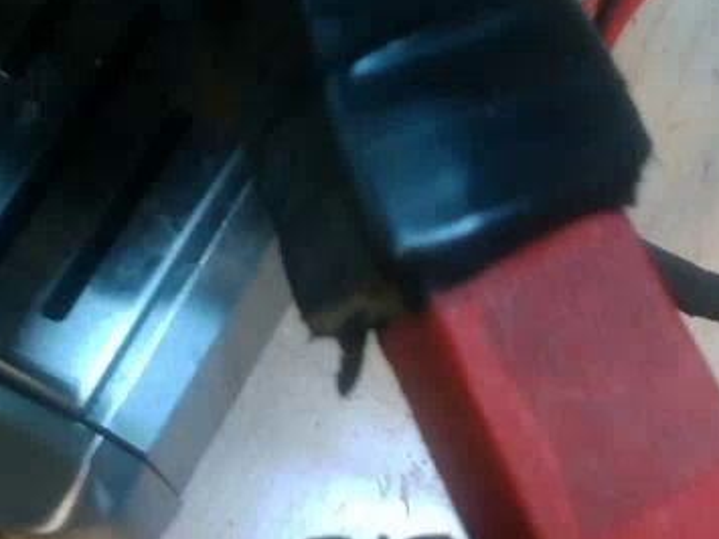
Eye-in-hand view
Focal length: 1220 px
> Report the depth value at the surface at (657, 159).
33.2 centimeters
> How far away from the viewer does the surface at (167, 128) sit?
24.1 centimeters
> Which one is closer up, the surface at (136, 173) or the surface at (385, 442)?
The surface at (136, 173)
